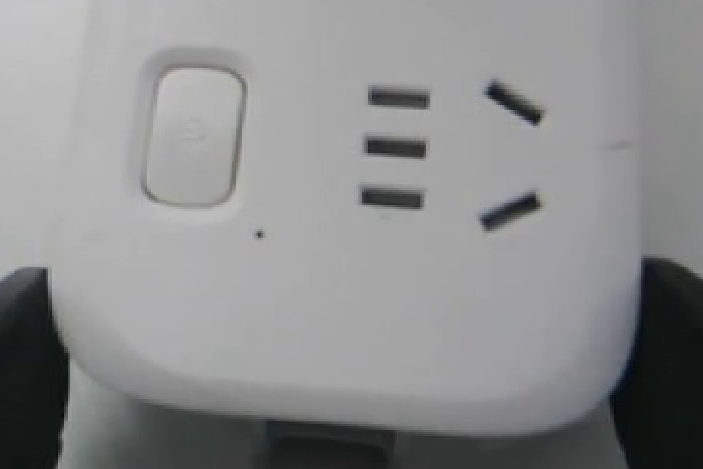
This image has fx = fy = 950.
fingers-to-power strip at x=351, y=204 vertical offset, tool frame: 3 cm up
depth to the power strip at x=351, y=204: 10 cm
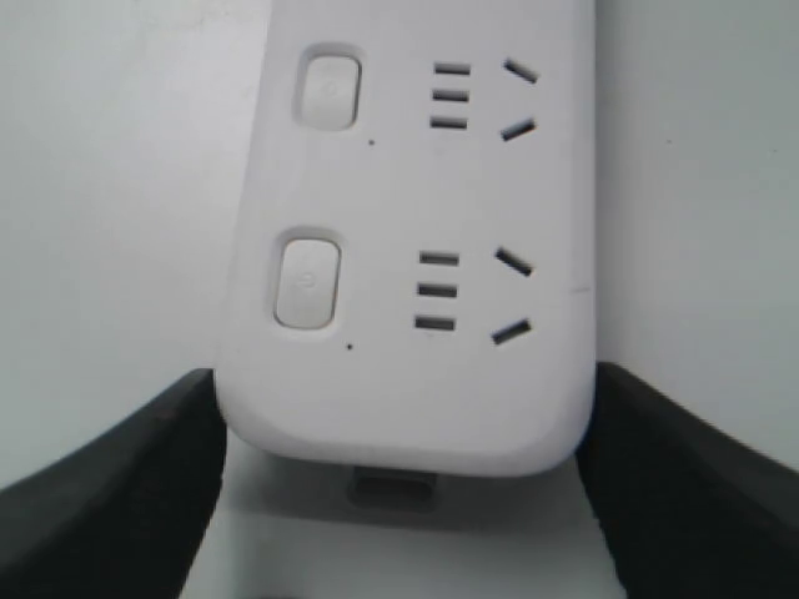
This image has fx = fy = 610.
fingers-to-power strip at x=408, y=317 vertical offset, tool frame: 3 cm up
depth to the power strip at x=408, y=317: 10 cm
